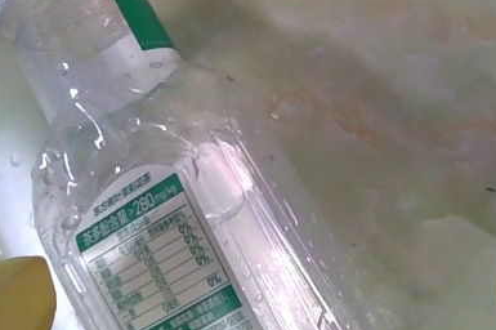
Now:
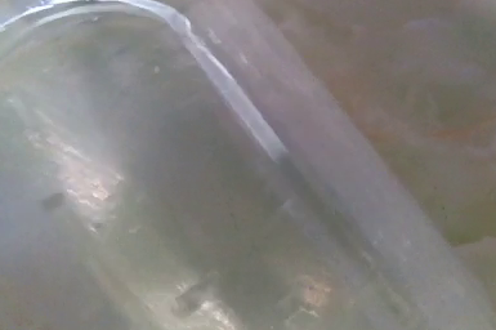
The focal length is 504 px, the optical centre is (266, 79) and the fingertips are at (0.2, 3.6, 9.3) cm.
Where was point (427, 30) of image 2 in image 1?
[418, 62]
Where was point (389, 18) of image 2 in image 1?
[393, 52]
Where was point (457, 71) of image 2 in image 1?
[437, 93]
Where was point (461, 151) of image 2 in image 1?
[436, 150]
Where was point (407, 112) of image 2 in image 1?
[400, 119]
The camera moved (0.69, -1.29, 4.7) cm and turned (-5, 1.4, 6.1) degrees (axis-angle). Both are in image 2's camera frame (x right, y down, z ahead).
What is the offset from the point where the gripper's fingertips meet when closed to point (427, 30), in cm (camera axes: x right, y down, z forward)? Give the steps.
In image 1: (418, 62)
Lens distortion: small
With the camera's turn undone = (418, 62) rotated by (5, -1.4, -6.1) degrees = (401, 3)
Disparity in y = 3 - 30 = -27 px
Pixels from centre = 3 - 79 = -76 px
Depth = (focal length × move down - pixels from centre × move ahead) / disparity = (504 × (-1.29) - (-76) × 4.7) / (-27) = (-650.16 - (-357.2)) / (-27) = -292.96 / (-27) = 10.9 cm
Right of the camera = (x - centre x) × depth / focal length = (427 - 266) × 10.9 / 504 = 3.5 cm
Down from the camera = (y - centre y) × depth / focal length = (30 - 79) × 10.9 / 504 = -1.1 cm
Offset = (right, down, depth) - fingertips = (3.5, -1.1, 10.9) - (0.2, 3.6, 9.3) = (3.3, -4.7, 1.6) cm
Between the fingers? no
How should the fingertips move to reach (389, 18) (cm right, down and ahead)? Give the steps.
In image 1: (393, 52)
Lens distortion: small
With the camera's turn undone = (393, 52) rotated by (5, -1.4, -6.1) degrees = (375, -5)
Disparity in y = -5 - 18 = -23 px
Pixels from centre = -5 - 79 = -84 px
Depth = (focal length × move down - pixels from centre × move ahead) / disparity = (504 × (-1.29) - (-84) × 4.7) / (-23) = (-650.16 - (-394.8)) / (-23) = -255.36 / (-23) = 11.1 cm
Right of the camera = (x - centre x) × depth / focal length = (389 - 266) × 11.1 / 504 = 2.7 cm
Down from the camera = (y - centre y) × depth / focal length = (18 - 79) × 11.1 / 504 = -1.3 cm
Offset = (right, down, depth) - fingertips = (2.7, -1.3, 11.1) - (0.2, 3.6, 9.3) = (2.5, -4.9, 1.8) cm
Between the fingers? no
